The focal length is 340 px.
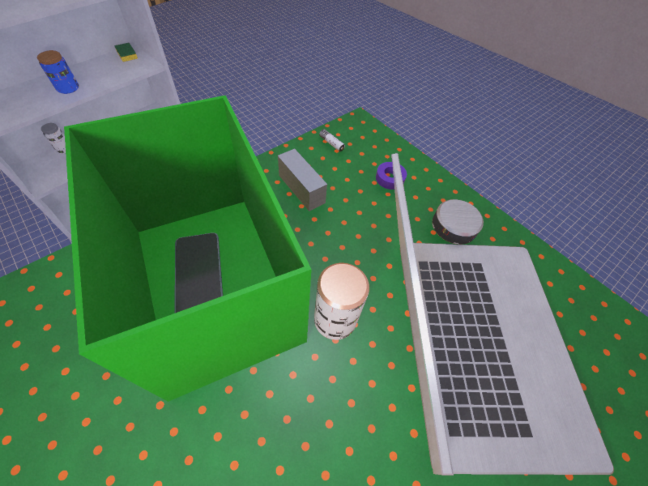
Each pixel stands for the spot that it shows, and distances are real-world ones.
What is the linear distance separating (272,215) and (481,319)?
1.201 feet

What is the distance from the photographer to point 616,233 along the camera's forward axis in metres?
1.854

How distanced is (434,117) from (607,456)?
7.418 ft

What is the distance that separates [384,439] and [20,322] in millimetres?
543

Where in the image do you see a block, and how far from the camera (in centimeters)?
[302,179], 61.8 centimeters

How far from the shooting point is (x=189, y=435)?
1.408 ft

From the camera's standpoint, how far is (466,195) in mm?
694

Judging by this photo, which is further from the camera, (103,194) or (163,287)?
(163,287)

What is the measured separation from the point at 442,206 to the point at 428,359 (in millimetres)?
398

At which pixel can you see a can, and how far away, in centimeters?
(457,221), 60.8 centimeters

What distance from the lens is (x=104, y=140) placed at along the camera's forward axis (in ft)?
1.453

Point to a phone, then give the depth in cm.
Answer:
[197,270], 54.8 cm

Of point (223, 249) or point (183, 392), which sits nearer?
point (183, 392)

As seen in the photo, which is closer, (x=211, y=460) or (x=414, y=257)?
(x=414, y=257)

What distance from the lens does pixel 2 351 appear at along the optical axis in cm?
47.2

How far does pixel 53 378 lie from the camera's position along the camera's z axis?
17.96 inches

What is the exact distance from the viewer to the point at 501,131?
2.303 m

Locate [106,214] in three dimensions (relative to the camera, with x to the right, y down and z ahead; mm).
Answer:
(-286, -38, 444)

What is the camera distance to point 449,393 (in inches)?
18.28

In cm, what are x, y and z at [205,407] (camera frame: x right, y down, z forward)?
(-15.7, 21.7, 44.8)
